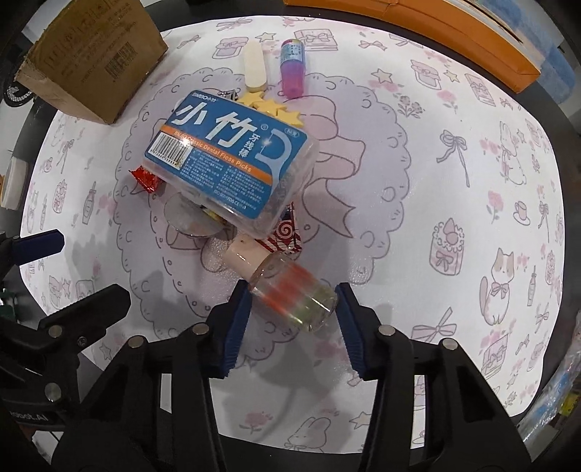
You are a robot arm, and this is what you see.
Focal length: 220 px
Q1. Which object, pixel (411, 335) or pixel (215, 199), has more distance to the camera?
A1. Pixel (411, 335)

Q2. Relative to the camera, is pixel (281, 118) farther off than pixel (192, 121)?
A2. Yep

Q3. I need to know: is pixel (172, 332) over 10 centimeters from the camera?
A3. Yep

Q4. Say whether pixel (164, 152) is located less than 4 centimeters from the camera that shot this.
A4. Nope

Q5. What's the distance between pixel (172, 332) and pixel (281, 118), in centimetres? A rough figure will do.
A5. 16 centimeters

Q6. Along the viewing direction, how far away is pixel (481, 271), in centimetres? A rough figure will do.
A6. 12 centimeters

